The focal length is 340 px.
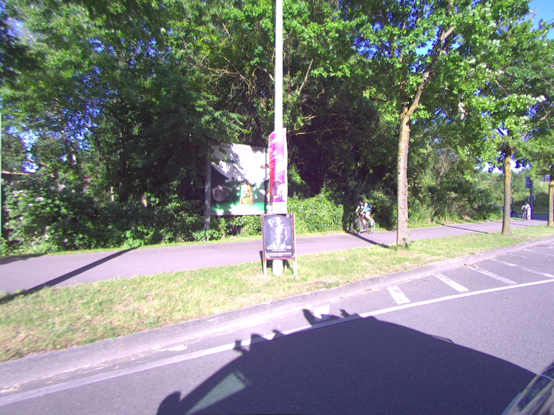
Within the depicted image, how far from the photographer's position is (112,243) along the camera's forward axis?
35.6ft

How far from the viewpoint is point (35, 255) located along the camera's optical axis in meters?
7.96

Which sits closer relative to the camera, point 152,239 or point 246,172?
point 152,239

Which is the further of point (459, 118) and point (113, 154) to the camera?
point (113, 154)

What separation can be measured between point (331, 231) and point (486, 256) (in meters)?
6.19

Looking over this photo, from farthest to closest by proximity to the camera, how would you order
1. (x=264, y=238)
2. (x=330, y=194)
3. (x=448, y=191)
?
(x=448, y=191) → (x=330, y=194) → (x=264, y=238)

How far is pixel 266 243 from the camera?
6.92 m

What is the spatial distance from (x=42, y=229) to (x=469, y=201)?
104ft

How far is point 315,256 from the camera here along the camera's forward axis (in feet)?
29.6

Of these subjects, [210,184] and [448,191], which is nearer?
[210,184]

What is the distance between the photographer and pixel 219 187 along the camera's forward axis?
44.9 feet

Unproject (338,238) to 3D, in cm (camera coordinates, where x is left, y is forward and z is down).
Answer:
(-234, 1315, 113)

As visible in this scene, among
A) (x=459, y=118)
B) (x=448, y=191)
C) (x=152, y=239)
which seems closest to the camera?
(x=152, y=239)

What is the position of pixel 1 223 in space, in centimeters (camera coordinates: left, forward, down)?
(808, 999, 44)

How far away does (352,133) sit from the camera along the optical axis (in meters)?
18.7

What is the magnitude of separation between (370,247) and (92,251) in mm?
7724

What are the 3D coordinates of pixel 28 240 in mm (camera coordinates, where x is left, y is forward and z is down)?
(7103, 9732, 913)

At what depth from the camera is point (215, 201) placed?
44.4 feet

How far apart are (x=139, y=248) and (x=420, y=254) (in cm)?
764

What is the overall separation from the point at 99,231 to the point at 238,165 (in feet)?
18.9

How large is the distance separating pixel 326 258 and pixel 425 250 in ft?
11.0

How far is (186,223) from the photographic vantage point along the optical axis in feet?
42.1

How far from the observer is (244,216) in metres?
14.7
